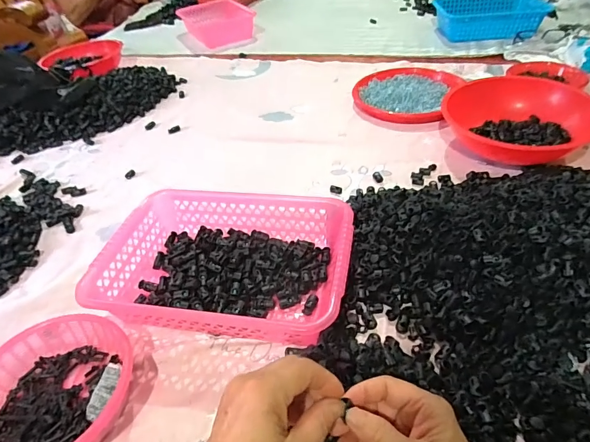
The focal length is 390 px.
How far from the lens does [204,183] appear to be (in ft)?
2.43

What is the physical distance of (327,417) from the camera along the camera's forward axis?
0.29m

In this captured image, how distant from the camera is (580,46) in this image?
94.2 cm

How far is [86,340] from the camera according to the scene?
0.48 metres

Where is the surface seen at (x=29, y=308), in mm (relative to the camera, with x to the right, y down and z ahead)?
(-359, 118, 534)

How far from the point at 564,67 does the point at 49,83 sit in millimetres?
1224

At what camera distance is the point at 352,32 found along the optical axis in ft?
4.43

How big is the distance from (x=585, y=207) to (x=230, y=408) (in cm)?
49.6

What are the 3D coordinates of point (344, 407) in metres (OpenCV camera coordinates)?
(0.037, 0.142, 0.300)

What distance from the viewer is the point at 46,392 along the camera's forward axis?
0.44m

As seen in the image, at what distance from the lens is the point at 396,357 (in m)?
0.41

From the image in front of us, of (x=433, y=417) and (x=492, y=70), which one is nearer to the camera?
(x=433, y=417)

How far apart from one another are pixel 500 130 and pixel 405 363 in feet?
1.70

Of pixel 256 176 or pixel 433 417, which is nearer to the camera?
pixel 433 417

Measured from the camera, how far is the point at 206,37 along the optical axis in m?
1.38

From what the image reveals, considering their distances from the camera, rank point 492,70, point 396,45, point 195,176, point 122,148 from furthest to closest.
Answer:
point 396,45, point 492,70, point 122,148, point 195,176

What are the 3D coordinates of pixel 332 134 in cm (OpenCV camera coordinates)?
(7.9, -18.2, 83.0)

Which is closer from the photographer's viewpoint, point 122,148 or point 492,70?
point 122,148

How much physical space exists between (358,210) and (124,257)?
33.9 centimetres

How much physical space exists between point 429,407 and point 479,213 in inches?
10.98

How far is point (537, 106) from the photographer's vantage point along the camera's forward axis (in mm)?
726

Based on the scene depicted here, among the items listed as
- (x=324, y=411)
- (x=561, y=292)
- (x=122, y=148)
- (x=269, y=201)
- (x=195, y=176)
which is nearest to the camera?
(x=324, y=411)

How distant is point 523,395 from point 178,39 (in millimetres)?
1527
